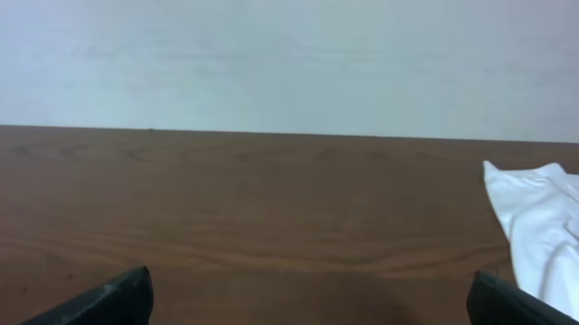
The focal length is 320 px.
Q: Looking at this photo, what's the depth of the white cloth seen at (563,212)? (Unit: millimetres)
A: 392 mm.
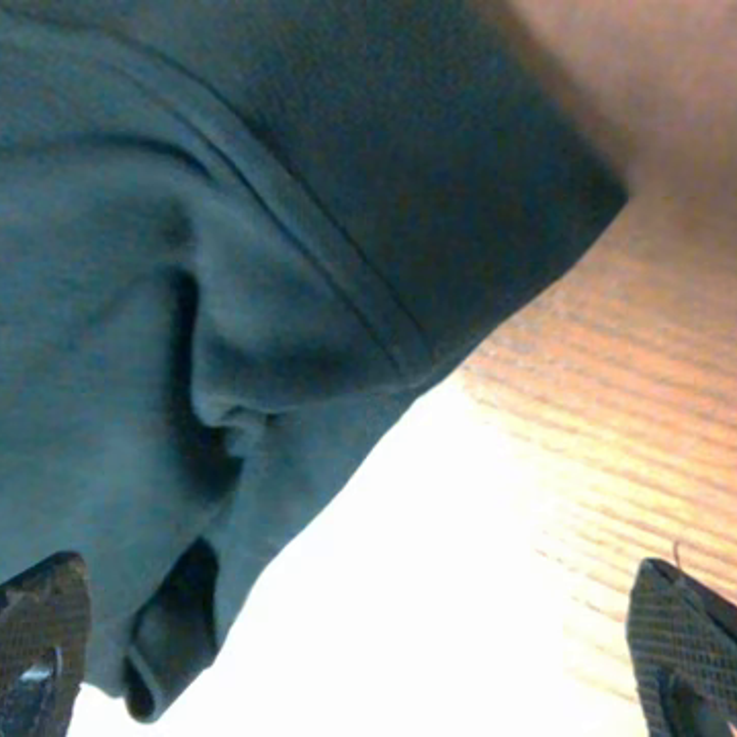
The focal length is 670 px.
Q: Looking at this photo, what's the depth of the black garment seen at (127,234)? (Unit: millimetres)
A: 165 mm.
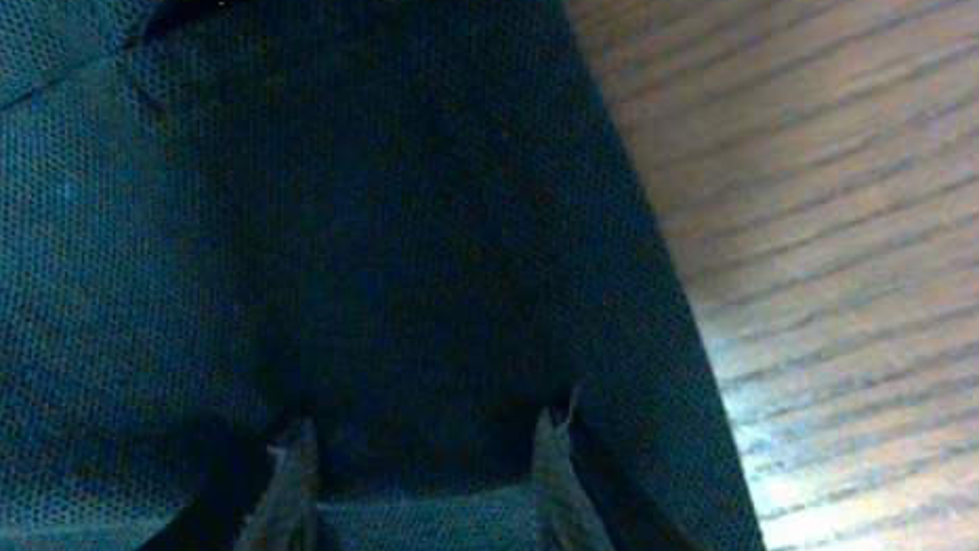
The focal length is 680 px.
Q: Looking at this photo, what's the depth of the black fabric seen at (204,190)? (Unit: millimetres)
A: 87 mm.
